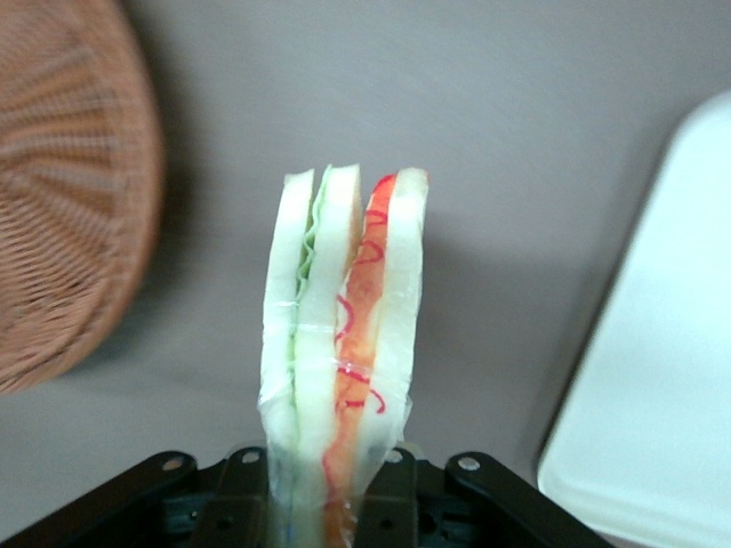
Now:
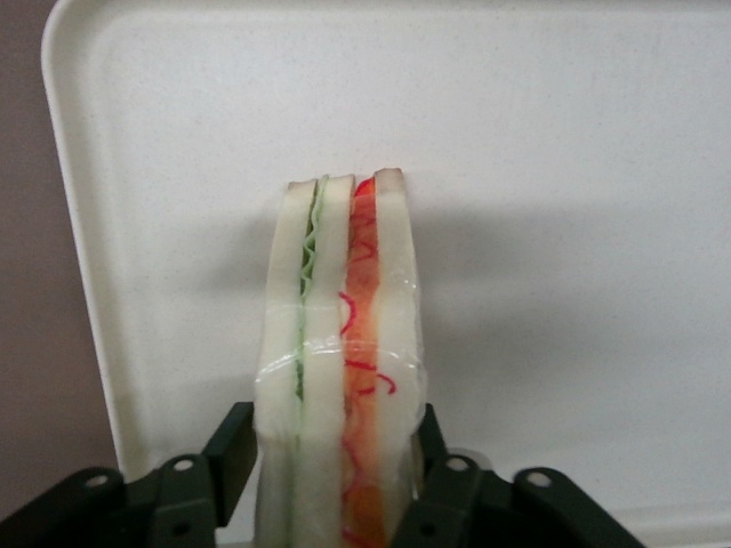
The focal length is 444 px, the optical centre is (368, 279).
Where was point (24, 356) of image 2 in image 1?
[521, 309]
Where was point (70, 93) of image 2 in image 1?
[668, 152]
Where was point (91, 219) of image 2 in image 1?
[633, 236]
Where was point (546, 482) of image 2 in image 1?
on the gripper
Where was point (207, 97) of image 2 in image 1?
out of view
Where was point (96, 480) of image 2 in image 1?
on the gripper
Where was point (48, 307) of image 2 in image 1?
[556, 282]
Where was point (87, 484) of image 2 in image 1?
on the gripper
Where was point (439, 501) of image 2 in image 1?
on the gripper
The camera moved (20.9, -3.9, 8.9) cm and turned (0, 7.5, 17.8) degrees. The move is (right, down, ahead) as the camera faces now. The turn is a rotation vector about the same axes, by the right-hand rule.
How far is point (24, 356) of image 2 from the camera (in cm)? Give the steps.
In image 1: (521, 309)
Lens distortion: small
Without the rotation = (521, 309) rotated by (0, -7.5, -17.8) degrees = (461, 270)
Parallax in x = 461 - 24 = 437 px
Pixels from centre = 461 - 368 = 93 px
Depth = (focal length * move right - pixels from centre * move ahead) / parallax = (444 * 20.9 - 93 * 8.9) / 437 = (9279.6 - 827.7) / 437 = 8451.9 / 437 = 19.3 cm
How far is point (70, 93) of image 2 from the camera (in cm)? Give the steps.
In image 1: (668, 152)
Lens distortion: small
Without the rotation = (668, 152) rotated by (0, -7.5, -17.8) degrees = (543, 89)
Parallax in x = 543 - 70 = 473 px
Pixels from centre = 543 - 368 = 175 px
Depth = (focal length * move right - pixels from centre * move ahead) / parallax = (444 * 20.9 - 175 * 8.9) / 473 = (9279.6 - 1557.5) / 473 = 7722.1 / 473 = 16.3 cm
